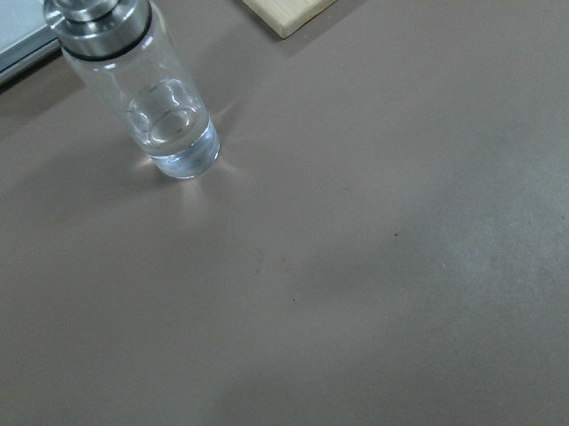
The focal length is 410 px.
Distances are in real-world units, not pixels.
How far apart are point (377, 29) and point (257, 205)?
0.663ft

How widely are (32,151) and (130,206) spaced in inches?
4.44

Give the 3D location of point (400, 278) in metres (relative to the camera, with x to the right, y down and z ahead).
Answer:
(0.088, 0.051, 0.316)

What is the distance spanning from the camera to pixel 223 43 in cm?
39.2

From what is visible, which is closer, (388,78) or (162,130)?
(162,130)

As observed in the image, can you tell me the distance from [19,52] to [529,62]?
457 mm

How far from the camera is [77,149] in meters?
0.371

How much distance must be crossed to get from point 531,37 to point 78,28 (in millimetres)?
369

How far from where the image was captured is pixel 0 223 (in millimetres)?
354

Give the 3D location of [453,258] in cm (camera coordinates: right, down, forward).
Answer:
(13.0, 3.6, 31.7)

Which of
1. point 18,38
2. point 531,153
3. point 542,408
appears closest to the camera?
point 542,408

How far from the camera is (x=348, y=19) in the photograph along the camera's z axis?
38.9 cm

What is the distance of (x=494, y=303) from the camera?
12.02 inches

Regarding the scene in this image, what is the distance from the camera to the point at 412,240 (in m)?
0.323

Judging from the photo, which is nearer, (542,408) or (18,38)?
(542,408)

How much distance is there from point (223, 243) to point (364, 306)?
0.398ft

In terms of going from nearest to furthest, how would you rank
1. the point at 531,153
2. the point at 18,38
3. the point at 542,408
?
the point at 542,408, the point at 531,153, the point at 18,38

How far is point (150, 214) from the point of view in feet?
1.138

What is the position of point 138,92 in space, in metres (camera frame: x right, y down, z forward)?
(-0.088, -0.072, 0.247)

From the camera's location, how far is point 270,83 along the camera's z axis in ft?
1.231

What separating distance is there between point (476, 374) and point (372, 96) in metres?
0.237

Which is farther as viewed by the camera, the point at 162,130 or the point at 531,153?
the point at 531,153

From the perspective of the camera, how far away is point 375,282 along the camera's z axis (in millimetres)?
316
